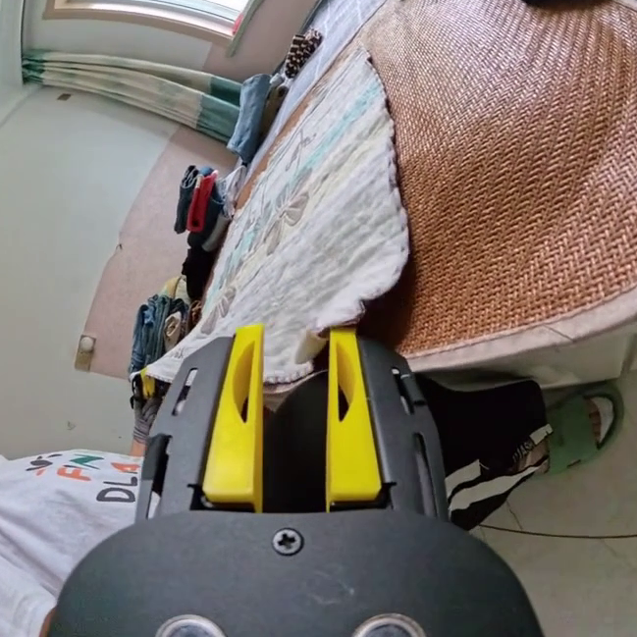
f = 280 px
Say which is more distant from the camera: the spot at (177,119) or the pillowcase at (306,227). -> the spot at (177,119)
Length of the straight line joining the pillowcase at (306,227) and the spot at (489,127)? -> 20.9 centimeters
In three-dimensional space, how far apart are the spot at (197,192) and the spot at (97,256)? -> 103.3 centimeters
